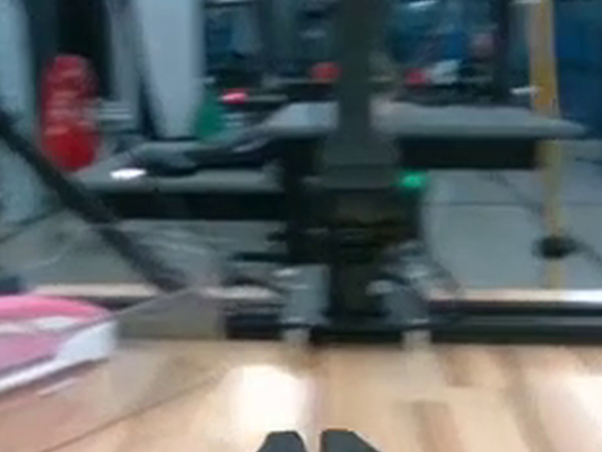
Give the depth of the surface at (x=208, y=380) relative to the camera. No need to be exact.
67cm

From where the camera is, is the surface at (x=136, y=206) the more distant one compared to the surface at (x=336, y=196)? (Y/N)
Y

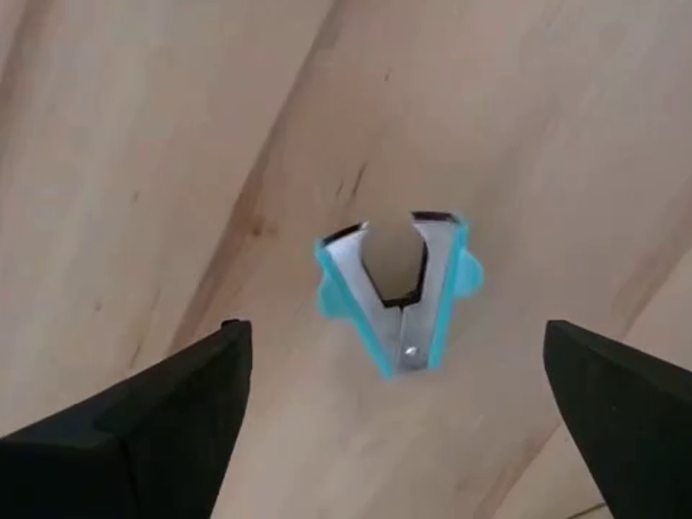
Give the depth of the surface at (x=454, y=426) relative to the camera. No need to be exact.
17cm

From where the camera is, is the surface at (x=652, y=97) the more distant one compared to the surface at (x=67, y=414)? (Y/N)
Y

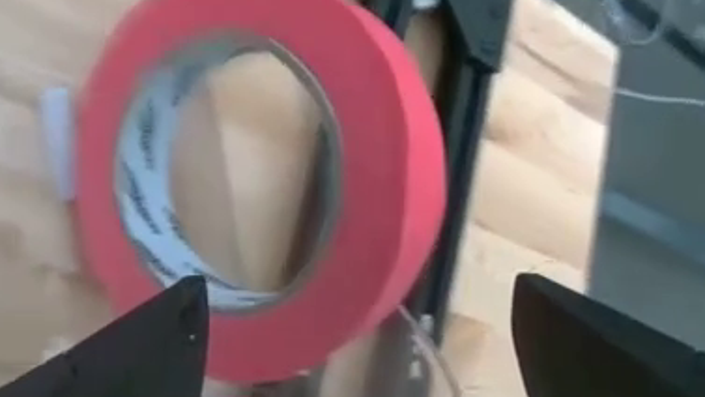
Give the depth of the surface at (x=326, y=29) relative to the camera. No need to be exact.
15cm

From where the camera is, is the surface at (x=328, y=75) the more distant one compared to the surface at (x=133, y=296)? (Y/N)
N

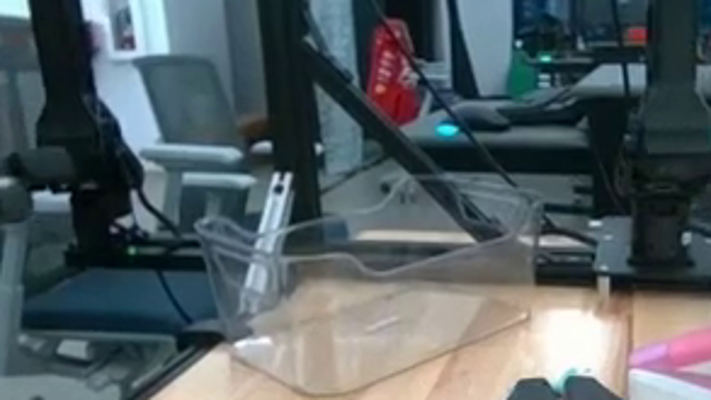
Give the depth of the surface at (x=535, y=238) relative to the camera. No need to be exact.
67cm

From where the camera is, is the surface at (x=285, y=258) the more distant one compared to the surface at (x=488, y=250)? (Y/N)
N

